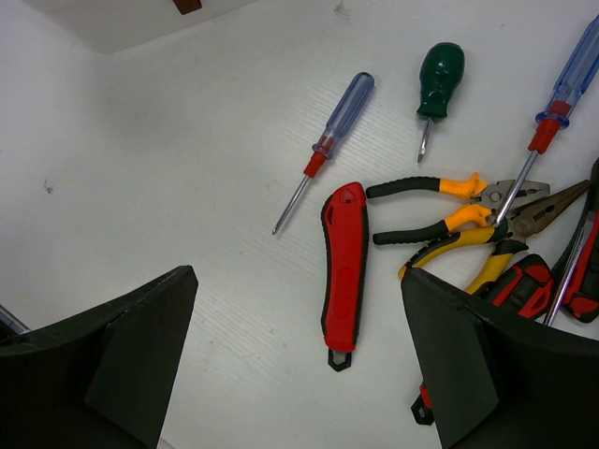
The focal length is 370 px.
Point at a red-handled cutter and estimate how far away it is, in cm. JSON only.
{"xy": [344, 271], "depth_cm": 30.5}
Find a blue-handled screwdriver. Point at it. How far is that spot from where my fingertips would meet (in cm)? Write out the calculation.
Where the fingertips would meet: at (296, 274), depth ≈ 14.9 cm
Blue-handled screwdriver: at (342, 117), depth ≈ 31.7 cm
Forward = object depth − fingertip depth = 31.7 − 14.9 = 16.8 cm
Right of the fingertips ≈ 3.9 cm
Down from the fingertips ≈ -11.2 cm
Distance = √(forward² + right² + down²) = √(16.8² + 3.9² + (-11.2)²) = 20.6 cm
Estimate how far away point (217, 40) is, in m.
0.366
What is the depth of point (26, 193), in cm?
40.4
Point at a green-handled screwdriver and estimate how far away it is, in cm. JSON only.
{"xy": [438, 75], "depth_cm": 29.0}
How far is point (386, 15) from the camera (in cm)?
33.1
